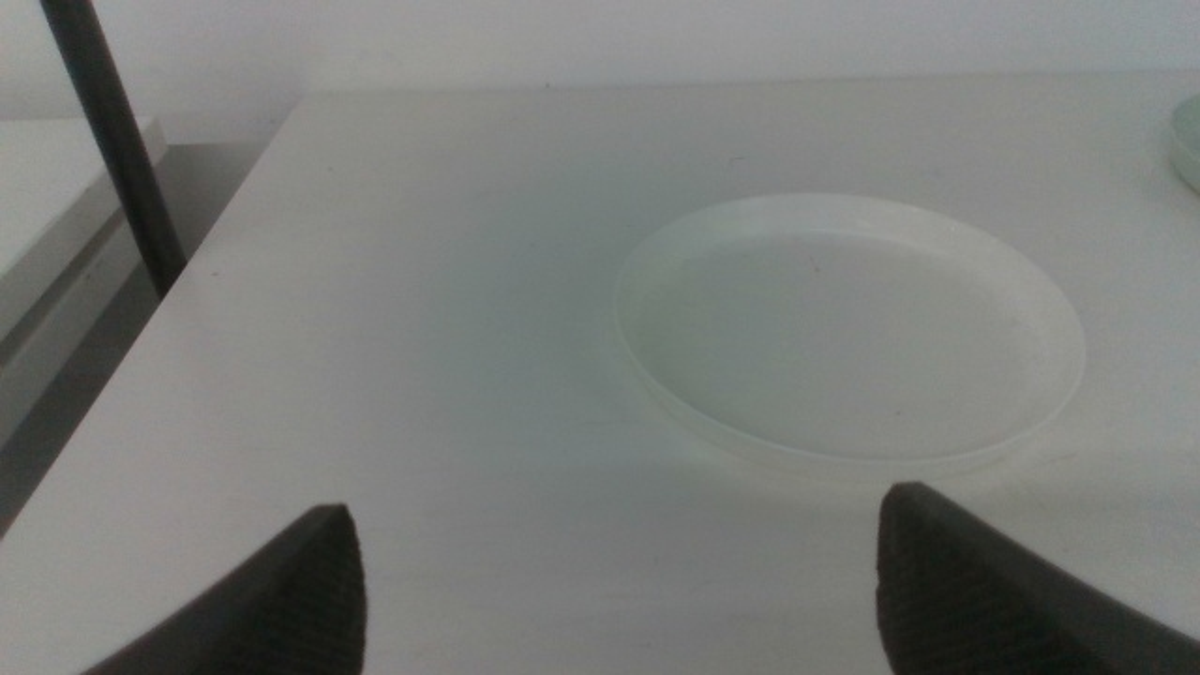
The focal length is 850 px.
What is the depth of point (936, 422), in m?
0.32
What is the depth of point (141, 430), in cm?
33.5
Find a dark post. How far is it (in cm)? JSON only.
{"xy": [115, 132], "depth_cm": 38.2}
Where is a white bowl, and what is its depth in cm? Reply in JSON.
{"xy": [854, 340], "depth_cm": 36.5}
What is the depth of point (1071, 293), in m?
0.39
